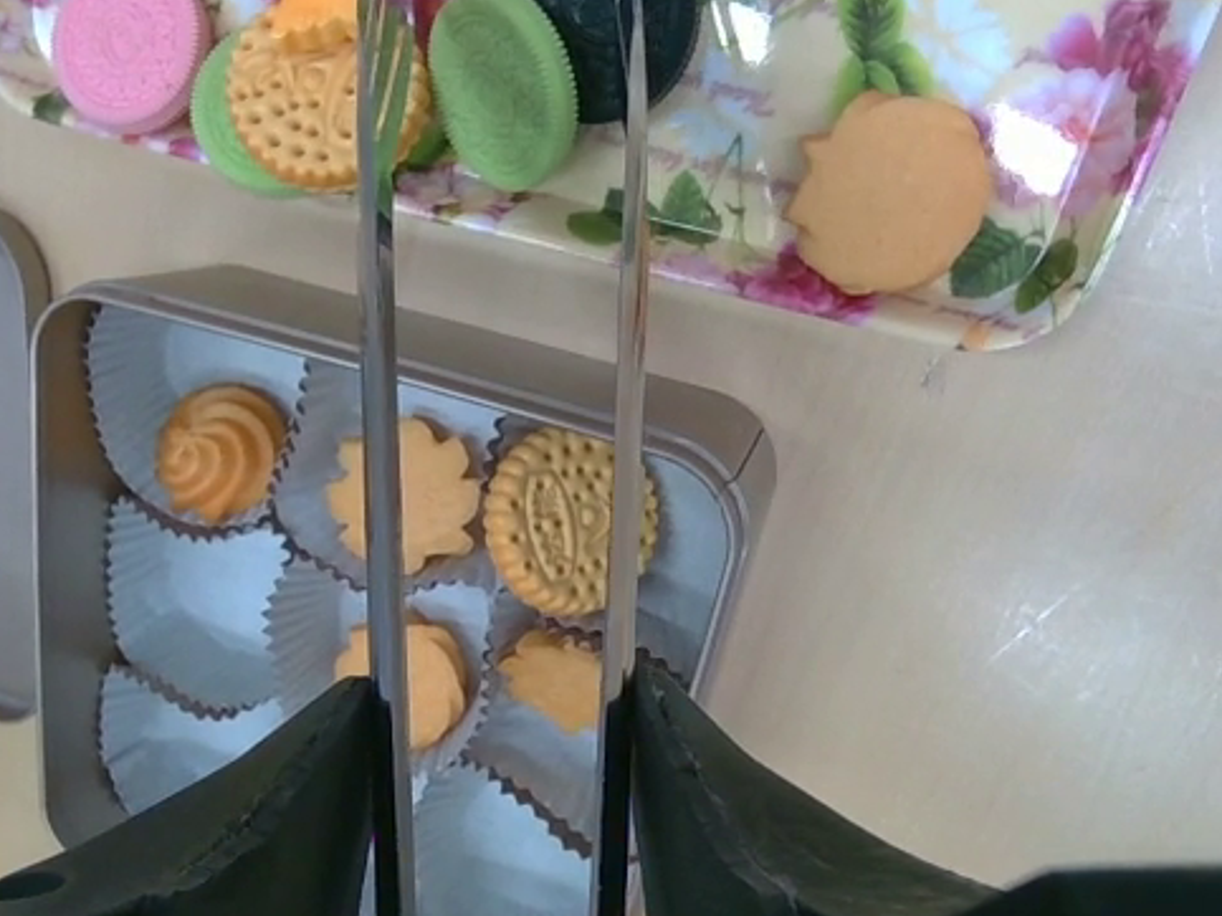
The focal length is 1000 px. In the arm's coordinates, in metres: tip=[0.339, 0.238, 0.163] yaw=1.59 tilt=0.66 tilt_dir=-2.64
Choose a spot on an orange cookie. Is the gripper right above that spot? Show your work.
Orange cookie: pixel (547, 507)
Spot straight below the gripper: (682, 504)
Gap right in the picture ≈ -0.029 m
Gap up in the picture ≈ 0.004 m
Picture right, in the arm's axes = (cos(yaw), sin(yaw)) = (cos(1.59), sin(1.59)) = (-0.019, 1.000)
Picture up, in the arm's axes = (-sin(yaw), cos(yaw)) = (-1.000, -0.019)
Move = gap right * picture right + gap up * picture up = -0.029 * (-0.019, 1.000) + 0.004 * (-1.000, -0.019) = (-0.003, -0.029) m
Goal = tip + move = (0.339, 0.238) + (-0.003, -0.029) = (0.336, 0.209) m
Distance to move = sqrt((-0.003)^2 + (-0.029)^2) = 0.029 m
Lined up (within 0.02 m)? 0.029 >= 0.02, so no
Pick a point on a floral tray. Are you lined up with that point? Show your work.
Floral tray: pixel (1071, 51)
Spot straight below the gripper: (682, 504)
Gap right in the picture ≈ 0.079 m
Gap up in the picture ≈ 0.103 m
Picture right, in the arm's axes = (cos(yaw), sin(yaw)) = (cos(1.59), sin(1.59)) = (-0.019, 1.000)
Picture up, in the arm's axes = (-sin(yaw), cos(yaw)) = (-1.000, -0.019)
Move = gap right * picture right + gap up * picture up = 0.079 * (-0.019, 1.000) + 0.103 * (-1.000, -0.019) = (-0.105, 0.077) m
Goal = tip + move = (0.339, 0.238) + (-0.105, 0.077) = (0.234, 0.315) m
Distance to move = sqrt((-0.105)^2 + 0.077^2) = 0.130 m
Lined up (within 0.02 m)? 0.130 >= 0.02, so no
